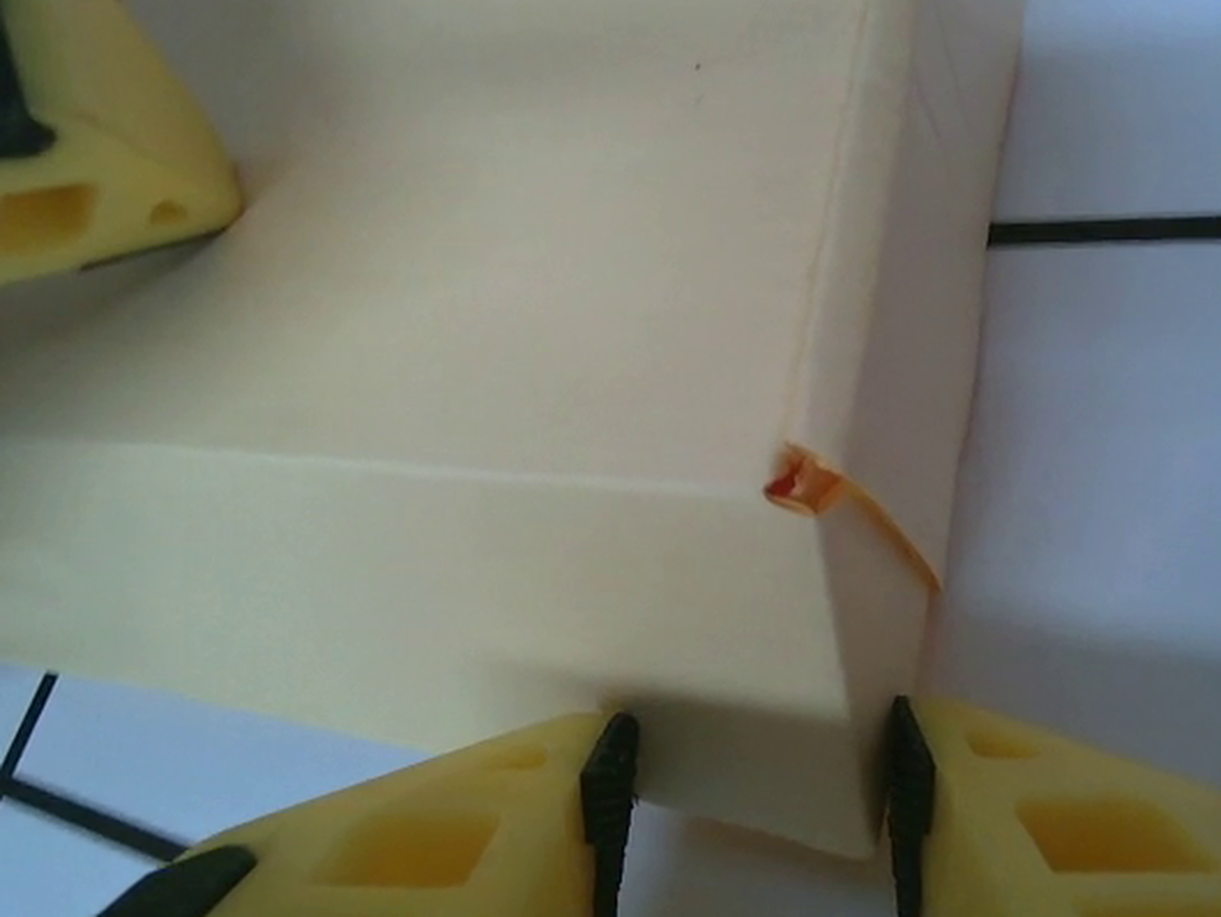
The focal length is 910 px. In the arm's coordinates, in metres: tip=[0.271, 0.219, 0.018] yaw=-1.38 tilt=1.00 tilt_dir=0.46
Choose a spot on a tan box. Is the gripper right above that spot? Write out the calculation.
Tan box: at (611, 144)
Going straight down, the gripper lands at: (756, 753)
Gap right in the picture: about -0.001 m
Gap up in the picture: about 0.056 m
Picture right, in the arm's axes = (cos(yaw), sin(yaw)) = (cos(-1.38), sin(-1.38)) = (0.190, -0.982)
Picture up, in the arm's axes = (-sin(yaw), cos(yaw)) = (0.982, 0.190)
Move = gap right * picture right + gap up * picture up = -0.001 * (0.190, -0.982) + 0.056 * (0.982, 0.190) = (0.055, 0.012) m
Goal = tip + move = (0.271, 0.219) + (0.055, 0.012) = (0.326, 0.231) m
Length of the move = sqrt(0.055^2 + 0.012^2) = 0.056 m
Lined up (within 0.02 m)? 0.056 >= 0.02, so no
